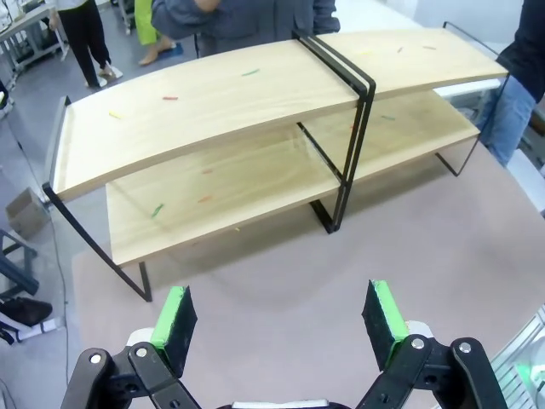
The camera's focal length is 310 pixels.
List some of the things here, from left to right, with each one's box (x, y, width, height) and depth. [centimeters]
- blue stool: [0, 229, 39, 70], 120.7 cm
- cardboard box: [6, 187, 43, 52], 141.5 cm

